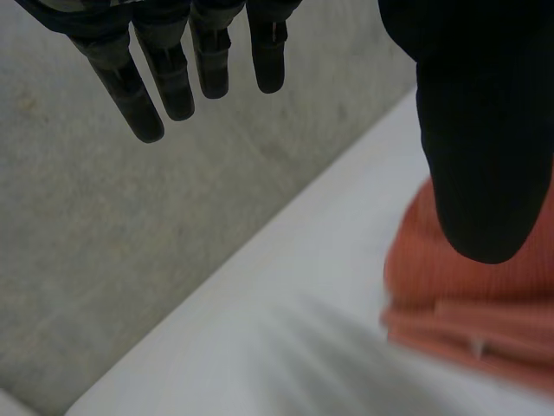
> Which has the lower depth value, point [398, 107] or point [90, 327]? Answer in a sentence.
Point [90, 327] is closer.
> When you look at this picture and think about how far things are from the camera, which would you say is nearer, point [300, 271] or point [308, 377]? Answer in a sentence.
The closer one is point [308, 377].
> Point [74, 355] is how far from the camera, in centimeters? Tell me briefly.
56.7 centimetres or so.
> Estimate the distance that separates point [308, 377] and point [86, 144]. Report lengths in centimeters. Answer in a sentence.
My estimate is 50.4 centimetres.
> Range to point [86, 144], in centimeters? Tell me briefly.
About 55.7 centimetres from the camera.
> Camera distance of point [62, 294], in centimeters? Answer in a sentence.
The depth is 55.6 centimetres.
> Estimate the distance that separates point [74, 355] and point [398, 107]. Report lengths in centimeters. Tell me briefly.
~80.3 centimetres
